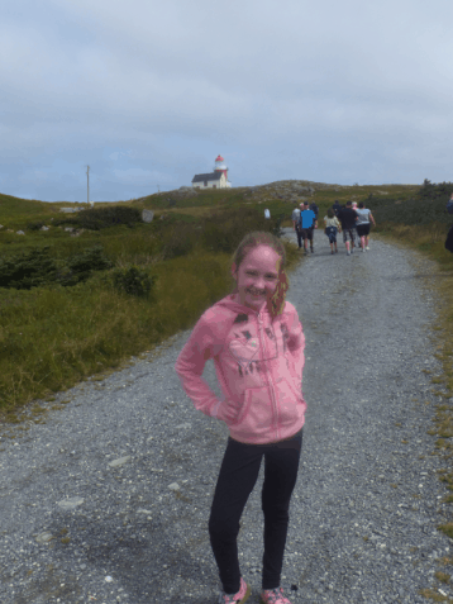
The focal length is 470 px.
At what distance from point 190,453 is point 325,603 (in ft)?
6.94

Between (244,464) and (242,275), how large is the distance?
3.18ft

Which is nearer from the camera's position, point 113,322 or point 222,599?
point 222,599

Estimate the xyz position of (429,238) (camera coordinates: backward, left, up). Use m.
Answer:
(-21.12, -9.19, 2.88)

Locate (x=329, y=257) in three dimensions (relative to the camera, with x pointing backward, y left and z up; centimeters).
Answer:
(-1866, -412, 178)

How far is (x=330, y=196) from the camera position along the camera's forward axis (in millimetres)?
75302

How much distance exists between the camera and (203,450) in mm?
4816

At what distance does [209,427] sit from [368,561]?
245 centimetres

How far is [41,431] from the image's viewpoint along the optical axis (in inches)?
217

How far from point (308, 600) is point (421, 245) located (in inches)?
772

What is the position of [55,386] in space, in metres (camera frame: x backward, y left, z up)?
(-6.73, 2.44, -1.20)

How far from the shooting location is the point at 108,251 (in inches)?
699

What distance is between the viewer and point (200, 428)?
17.5ft

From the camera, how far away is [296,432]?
2530 millimetres

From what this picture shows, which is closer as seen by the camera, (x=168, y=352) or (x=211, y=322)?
(x=211, y=322)

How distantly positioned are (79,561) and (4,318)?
7008 mm

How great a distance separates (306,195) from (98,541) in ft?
260

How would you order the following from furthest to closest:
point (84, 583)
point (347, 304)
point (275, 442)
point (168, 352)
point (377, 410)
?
point (347, 304) → point (168, 352) → point (377, 410) → point (84, 583) → point (275, 442)

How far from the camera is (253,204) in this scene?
6512 centimetres

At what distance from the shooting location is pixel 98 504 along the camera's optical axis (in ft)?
13.0

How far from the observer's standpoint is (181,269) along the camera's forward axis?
1371cm

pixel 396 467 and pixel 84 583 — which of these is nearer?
pixel 84 583

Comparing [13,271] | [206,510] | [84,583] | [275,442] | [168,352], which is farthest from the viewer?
[13,271]
